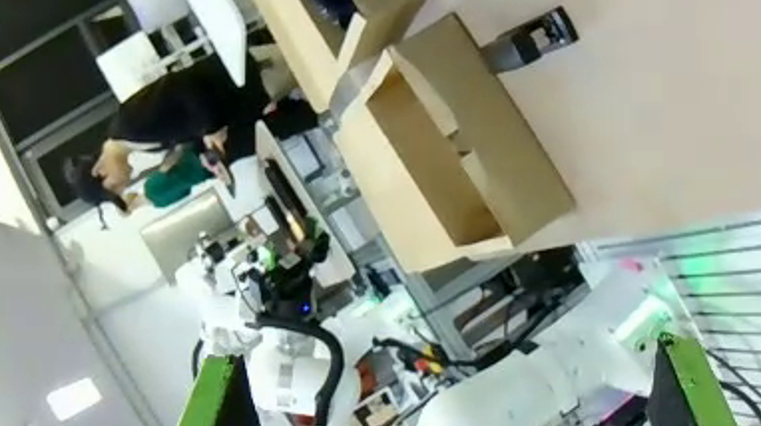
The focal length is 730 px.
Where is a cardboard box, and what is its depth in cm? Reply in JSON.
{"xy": [451, 208], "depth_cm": 90.1}
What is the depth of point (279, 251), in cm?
109.8
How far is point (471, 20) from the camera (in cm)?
72.7
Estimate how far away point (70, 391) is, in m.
4.127
